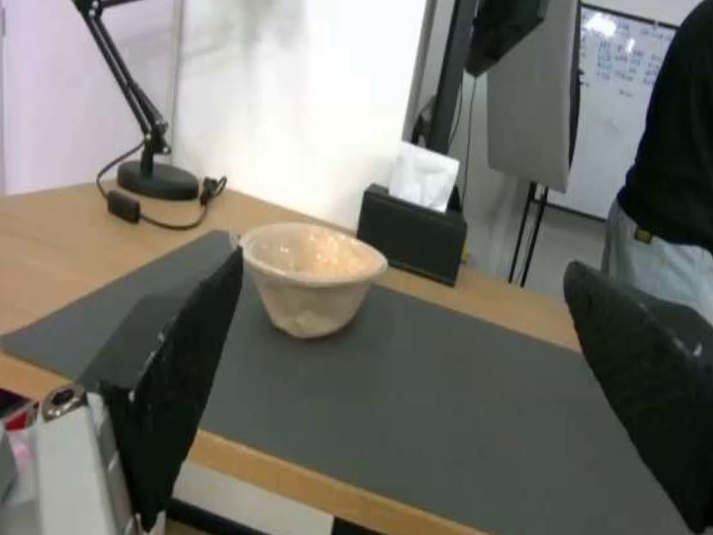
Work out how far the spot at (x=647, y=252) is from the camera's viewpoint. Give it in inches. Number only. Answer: 50.7
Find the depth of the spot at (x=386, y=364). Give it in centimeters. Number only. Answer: 47.0
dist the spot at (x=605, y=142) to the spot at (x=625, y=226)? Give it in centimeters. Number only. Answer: 151.4
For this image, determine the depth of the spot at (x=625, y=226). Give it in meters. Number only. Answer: 1.372
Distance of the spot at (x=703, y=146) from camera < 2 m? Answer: Yes
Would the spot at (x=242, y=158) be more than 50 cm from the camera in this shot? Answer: Yes
